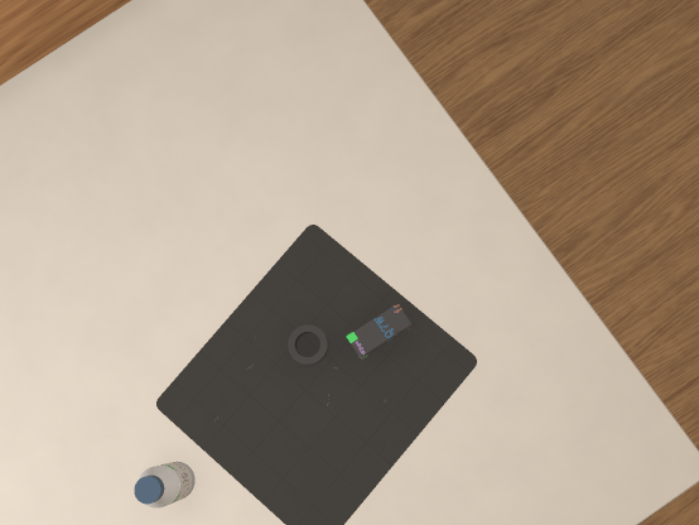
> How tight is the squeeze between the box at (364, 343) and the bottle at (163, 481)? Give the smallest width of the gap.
roughly 25.2 cm
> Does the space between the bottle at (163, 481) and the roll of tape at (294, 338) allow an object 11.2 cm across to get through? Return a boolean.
true
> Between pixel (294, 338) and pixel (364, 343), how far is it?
roughly 9.0 cm
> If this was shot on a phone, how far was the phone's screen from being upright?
roughly 78°
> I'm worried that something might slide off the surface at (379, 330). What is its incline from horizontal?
roughly 0°
